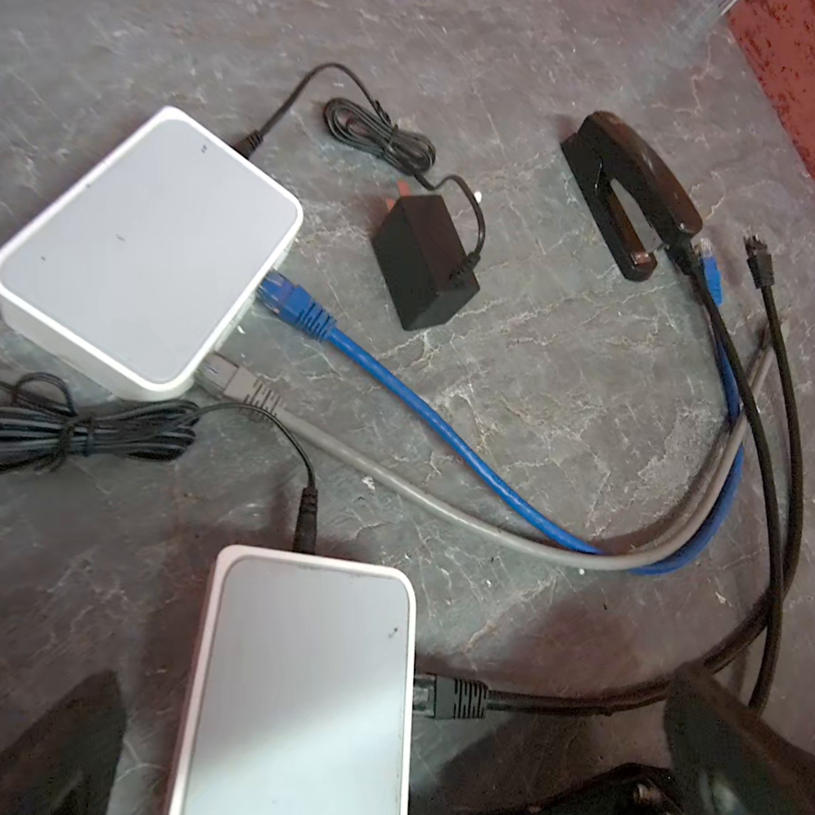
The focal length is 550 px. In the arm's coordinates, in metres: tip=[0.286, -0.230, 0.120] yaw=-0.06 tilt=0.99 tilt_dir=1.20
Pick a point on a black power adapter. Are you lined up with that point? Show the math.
Black power adapter: at (425, 263)
Where the gripper would land if lowered vertically: (264, 692)
Error right in the picture: about 0.053 m
Error up in the picture: about 0.156 m
Picture right, in the arm's axes = (cos(yaw), sin(yaw)) = (cos(-0.06), sin(-0.06)) = (0.998, -0.060)
Picture up, in the arm's axes = (-sin(yaw), cos(yaw)) = (0.060, 0.998)
Move = error right * picture right + error up * picture up = 0.053 * (0.998, -0.060) + 0.156 * (0.060, 0.998) = (0.062, 0.153) m
Goal = tip + move = (0.286, -0.230) + (0.062, 0.153) = (0.348, -0.077) m
Distance to move = sqrt(0.062^2 + 0.153^2) = 0.165 m
Lined up (within 0.02 m)? 0.165 >= 0.02, so no
